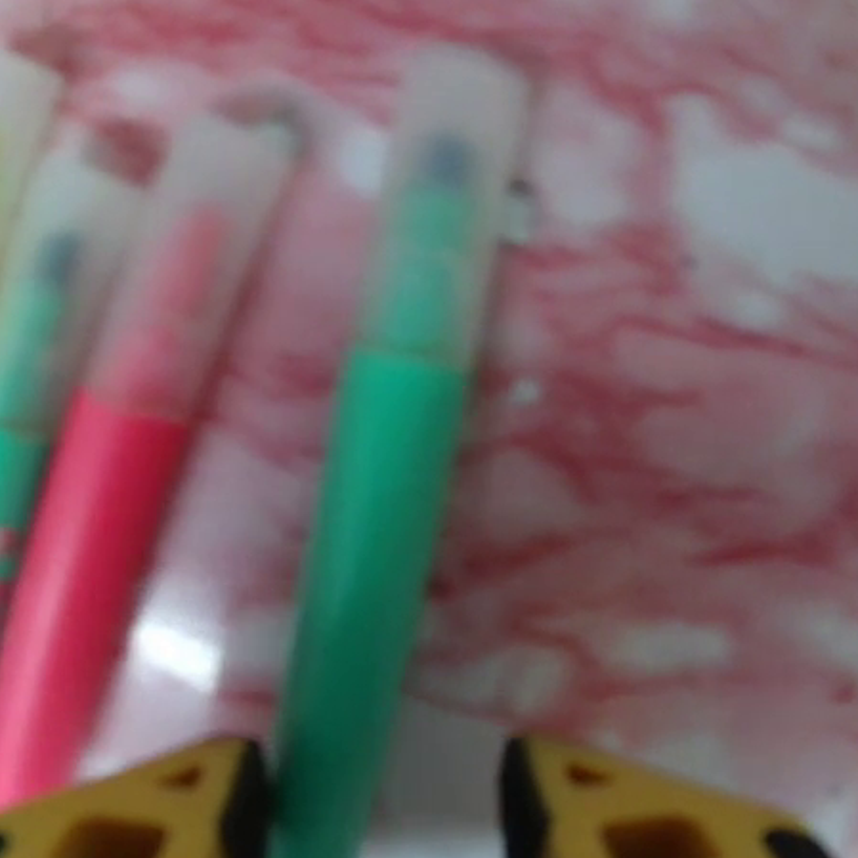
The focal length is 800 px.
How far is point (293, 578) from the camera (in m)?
0.103
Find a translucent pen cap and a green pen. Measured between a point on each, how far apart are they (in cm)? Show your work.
Translucent pen cap: pixel (455, 151), depth ≈ 9.2 cm
Green pen: pixel (402, 390), depth ≈ 9.0 cm
Difference in the image plane ≈ 2.9 cm
Depth difference = 9.2 − 9.0 = 0.2 cm
Total distance = √(difference in the image plane² + depth difference²) = √(2.9² + 0.2²) = 2.9 cm
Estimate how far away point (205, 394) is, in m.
0.103
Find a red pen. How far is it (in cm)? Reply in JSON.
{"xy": [94, 536], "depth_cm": 9.4}
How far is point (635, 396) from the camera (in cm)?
9.8
